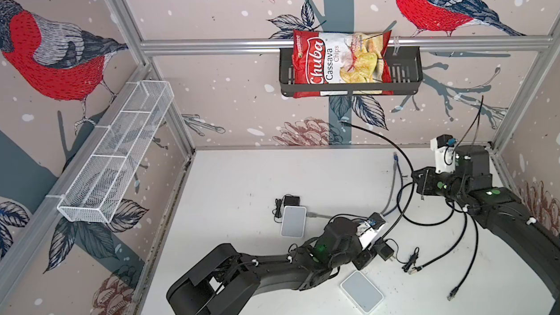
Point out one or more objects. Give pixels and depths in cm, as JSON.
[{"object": "black adapter with bundled cord", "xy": [288, 200], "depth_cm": 105.1}, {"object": "red cassava chips bag", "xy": [319, 57], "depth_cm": 90.7}]
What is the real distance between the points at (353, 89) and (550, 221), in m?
0.727
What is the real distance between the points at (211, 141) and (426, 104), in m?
0.836
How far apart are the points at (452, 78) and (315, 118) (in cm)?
49.8
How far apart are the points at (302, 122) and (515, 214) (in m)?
0.818
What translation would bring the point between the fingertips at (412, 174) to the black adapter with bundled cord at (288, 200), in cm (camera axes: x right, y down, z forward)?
-35.6, 8.4, 18.3
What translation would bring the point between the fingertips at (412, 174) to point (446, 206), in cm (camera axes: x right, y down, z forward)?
5.4, 7.6, -9.8
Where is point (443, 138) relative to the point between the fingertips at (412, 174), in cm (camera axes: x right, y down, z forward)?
4.6, -8.6, -10.0
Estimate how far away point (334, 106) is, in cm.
116.8
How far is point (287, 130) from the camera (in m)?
1.242
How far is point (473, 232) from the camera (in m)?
1.001
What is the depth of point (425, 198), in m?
1.091
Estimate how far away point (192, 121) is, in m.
1.204
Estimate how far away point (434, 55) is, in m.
1.031
